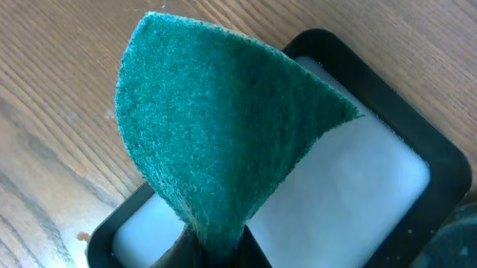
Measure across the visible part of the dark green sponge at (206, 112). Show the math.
Physical span ≈ 4.9 cm
Endpoints: (146, 178), (269, 46)
Span in the image = √((269 - 146)² + (178 - 46)²) = 180 px
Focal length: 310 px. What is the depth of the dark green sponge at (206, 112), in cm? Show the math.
Distance from the camera = focal length · physical span / span in the image = 310 · 4.9 / 180 = 8.4 cm
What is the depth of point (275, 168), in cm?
8.2
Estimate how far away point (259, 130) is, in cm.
8.1
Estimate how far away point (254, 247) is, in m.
0.076
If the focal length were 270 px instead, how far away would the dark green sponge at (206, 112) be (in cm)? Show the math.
Distance from the camera = focal length · physical span / span in the image = 270 · 4.9 / 180 = 7.3 cm
